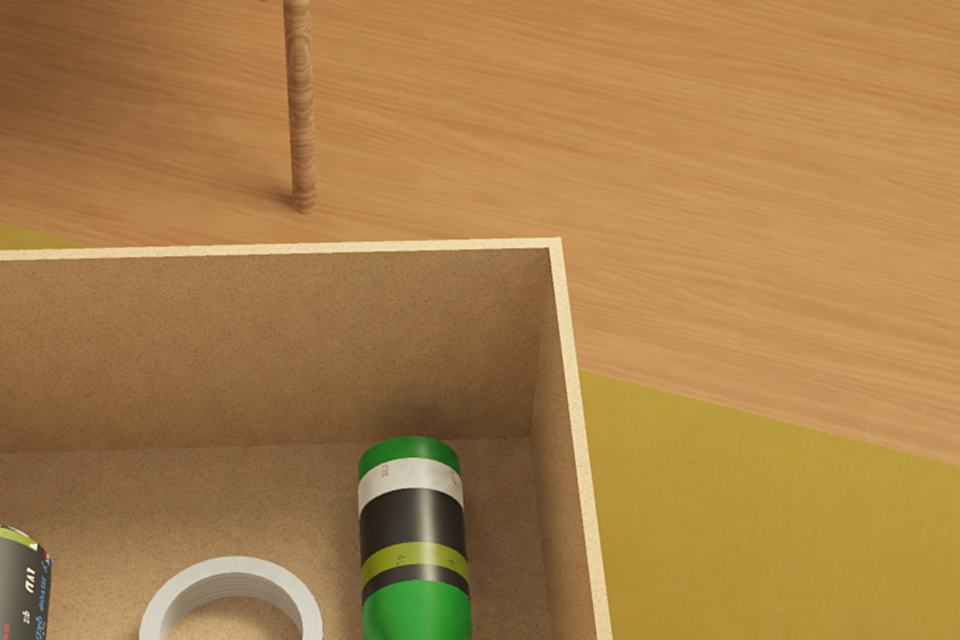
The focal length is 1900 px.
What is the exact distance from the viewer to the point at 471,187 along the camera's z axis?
225.7 centimetres

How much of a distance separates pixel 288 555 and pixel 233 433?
8.4 cm

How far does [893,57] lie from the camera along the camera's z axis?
2436 millimetres

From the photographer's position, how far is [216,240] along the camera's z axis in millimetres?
2187

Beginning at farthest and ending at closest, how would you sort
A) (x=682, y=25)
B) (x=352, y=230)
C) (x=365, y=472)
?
(x=682, y=25) → (x=352, y=230) → (x=365, y=472)

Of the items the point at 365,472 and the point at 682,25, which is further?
the point at 682,25

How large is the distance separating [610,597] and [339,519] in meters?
0.16

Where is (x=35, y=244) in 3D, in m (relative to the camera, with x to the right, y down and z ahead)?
(-0.283, -0.048, 1.211)

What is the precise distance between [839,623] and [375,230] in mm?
1227

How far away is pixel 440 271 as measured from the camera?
3.293ft

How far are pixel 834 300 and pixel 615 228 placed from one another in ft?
0.87

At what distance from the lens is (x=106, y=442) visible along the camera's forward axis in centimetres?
109.8

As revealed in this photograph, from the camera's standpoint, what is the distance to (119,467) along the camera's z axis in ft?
3.60

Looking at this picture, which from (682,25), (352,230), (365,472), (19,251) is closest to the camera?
(19,251)

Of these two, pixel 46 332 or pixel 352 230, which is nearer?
pixel 46 332

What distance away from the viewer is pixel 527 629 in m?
1.04

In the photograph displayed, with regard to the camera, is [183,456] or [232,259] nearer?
[232,259]

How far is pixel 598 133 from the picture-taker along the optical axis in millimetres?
2325

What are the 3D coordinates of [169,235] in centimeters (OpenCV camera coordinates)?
(-35.7, -9.7, 218.9)

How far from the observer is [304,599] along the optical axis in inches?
40.05

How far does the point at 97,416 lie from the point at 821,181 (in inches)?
54.30

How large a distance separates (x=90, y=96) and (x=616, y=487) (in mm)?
1395

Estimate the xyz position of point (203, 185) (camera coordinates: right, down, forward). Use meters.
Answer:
(-0.326, -0.159, 2.242)
